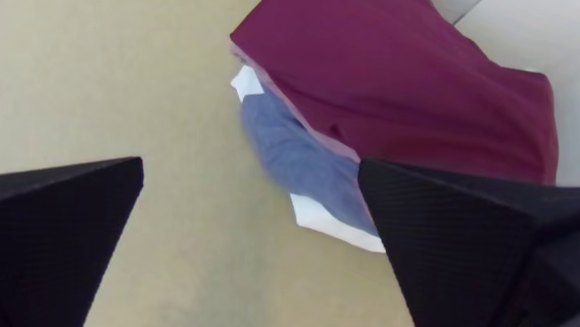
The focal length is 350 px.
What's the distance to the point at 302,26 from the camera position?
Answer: 27.6 cm.
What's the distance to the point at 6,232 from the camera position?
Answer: 4.7 cm.
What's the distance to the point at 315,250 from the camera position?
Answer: 40.3 cm.
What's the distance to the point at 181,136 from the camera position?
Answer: 38.7 cm.
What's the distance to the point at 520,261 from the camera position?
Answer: 4.9 cm.
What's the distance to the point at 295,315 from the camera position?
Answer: 38.9 cm.
